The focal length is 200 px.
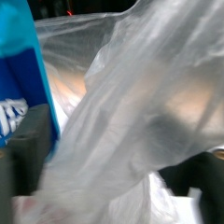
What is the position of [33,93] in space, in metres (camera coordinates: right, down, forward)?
(-0.071, -0.017, 0.177)

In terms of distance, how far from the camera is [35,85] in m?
0.172

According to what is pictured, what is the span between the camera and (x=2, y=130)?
0.613 ft

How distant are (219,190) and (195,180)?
18 millimetres

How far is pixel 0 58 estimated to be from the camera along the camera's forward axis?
0.153 m

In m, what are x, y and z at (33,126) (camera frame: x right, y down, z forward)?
(-0.031, 0.006, 0.077)

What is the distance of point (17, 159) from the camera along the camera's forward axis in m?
0.068

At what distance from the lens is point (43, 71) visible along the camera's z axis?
0.168m

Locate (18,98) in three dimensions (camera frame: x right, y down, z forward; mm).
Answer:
(-86, -13, 177)

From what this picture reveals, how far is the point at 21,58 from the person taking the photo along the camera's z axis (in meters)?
0.155

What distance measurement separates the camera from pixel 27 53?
0.153 m

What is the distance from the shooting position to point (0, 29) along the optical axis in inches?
5.46

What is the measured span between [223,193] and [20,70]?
0.517 feet

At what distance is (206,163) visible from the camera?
0.073m
